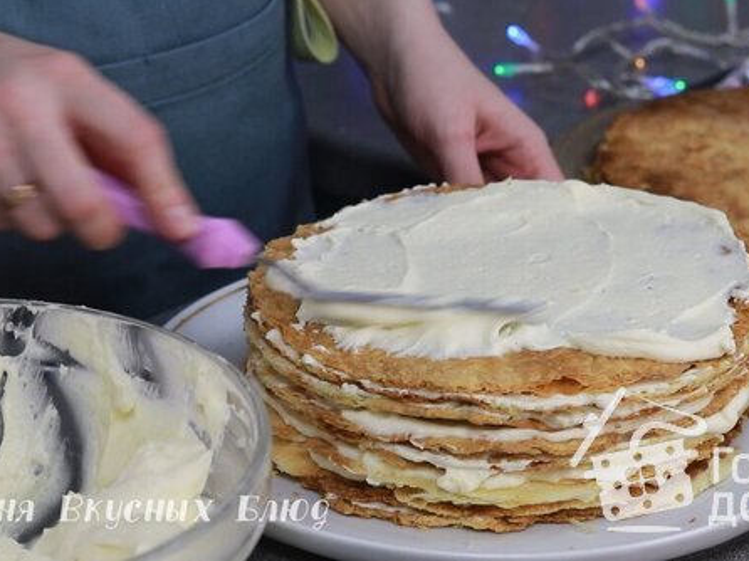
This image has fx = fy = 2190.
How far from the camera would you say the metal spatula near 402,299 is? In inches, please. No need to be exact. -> 38 in from the camera.
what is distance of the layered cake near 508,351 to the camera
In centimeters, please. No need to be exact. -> Its depth is about 95 cm.
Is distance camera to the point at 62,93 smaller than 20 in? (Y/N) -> N
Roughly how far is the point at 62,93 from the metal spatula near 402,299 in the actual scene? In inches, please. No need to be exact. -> Around 7 in.
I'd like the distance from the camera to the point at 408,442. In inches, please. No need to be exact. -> Maybe 37 in.
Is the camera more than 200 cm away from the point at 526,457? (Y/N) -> N
